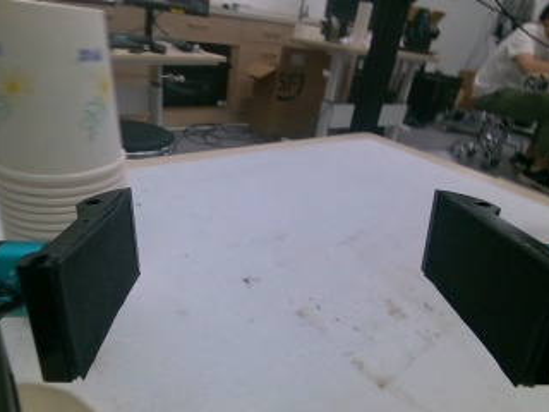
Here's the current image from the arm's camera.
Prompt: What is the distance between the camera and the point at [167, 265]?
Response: ~11.7in

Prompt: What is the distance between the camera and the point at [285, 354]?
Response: ~9.3in

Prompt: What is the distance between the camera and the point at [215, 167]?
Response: ~19.5in

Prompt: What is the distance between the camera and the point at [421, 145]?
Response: ~132.6in

